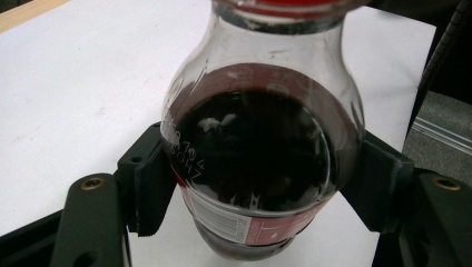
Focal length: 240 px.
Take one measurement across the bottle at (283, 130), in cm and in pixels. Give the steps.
Actual size: about 7.0 cm
Edges: (160, 130), (363, 130)
Size in pixels = 363 - 160 = 203 px
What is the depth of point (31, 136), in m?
0.230
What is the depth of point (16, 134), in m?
0.231
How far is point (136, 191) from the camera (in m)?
0.076
